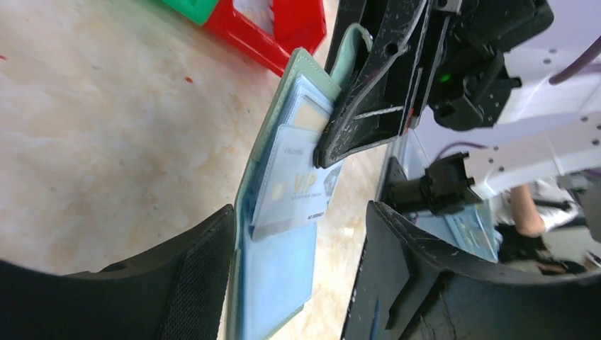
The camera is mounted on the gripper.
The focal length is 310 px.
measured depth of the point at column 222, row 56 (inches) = 12.3
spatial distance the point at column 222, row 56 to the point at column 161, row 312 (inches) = 11.3
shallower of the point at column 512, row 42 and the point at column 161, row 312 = point at column 161, row 312
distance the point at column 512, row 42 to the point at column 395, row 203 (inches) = 13.2
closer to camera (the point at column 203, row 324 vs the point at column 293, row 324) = point at column 203, row 324
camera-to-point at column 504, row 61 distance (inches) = 11.7
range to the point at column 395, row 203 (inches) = 21.5
